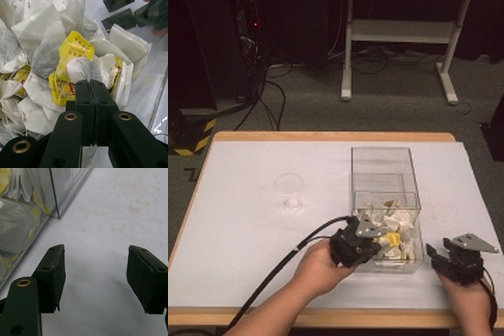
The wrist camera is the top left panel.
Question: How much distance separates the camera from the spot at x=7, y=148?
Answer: approximately 5.3 centimeters

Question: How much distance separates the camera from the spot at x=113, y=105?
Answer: approximately 8.0 centimeters

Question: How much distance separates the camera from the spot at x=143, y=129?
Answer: approximately 6.4 centimeters

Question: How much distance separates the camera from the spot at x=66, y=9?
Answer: approximately 12.5 centimeters

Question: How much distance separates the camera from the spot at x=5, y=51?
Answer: approximately 12.1 centimeters

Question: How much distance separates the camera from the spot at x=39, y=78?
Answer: approximately 11.8 centimeters

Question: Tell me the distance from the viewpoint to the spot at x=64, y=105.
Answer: approximately 10.1 centimeters

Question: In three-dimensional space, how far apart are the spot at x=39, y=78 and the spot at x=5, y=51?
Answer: approximately 3.7 centimeters

